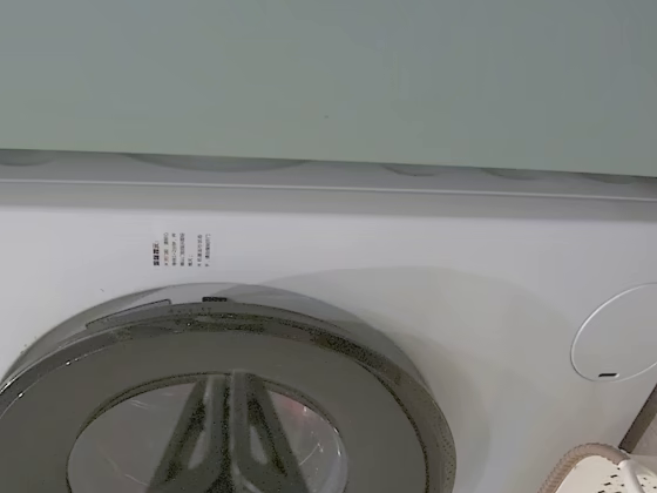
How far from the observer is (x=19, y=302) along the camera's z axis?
17.17 inches

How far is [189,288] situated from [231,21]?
0.676ft

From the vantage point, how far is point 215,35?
1.250ft

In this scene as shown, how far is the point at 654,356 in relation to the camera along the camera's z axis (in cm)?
60.0

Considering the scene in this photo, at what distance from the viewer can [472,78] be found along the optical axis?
433 millimetres

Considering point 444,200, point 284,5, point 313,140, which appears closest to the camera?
point 284,5

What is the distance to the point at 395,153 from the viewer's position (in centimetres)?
44.7

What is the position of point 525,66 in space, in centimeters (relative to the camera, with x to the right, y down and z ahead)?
(13.4, -12.3, 43.7)

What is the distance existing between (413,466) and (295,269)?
0.790 ft

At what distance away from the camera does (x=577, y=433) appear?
25.07 inches

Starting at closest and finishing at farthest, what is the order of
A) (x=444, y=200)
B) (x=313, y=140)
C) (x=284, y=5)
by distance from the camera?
(x=284, y=5) < (x=313, y=140) < (x=444, y=200)

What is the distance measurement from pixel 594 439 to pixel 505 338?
19.8cm

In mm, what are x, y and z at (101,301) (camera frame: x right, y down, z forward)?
(-185, 45, 446)

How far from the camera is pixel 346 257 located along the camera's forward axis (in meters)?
0.473

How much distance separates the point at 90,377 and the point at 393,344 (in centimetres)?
26.8

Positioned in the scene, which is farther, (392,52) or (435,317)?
(435,317)

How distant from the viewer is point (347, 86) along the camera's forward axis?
0.416 m

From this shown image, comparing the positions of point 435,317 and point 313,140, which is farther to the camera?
point 435,317

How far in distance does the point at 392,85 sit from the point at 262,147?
9.9 cm

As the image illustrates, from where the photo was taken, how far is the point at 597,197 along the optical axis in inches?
20.81

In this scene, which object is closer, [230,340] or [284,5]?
[284,5]

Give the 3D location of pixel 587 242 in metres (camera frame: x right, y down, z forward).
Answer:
(0.210, -0.001, 0.515)

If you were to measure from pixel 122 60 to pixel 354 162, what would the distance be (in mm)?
202
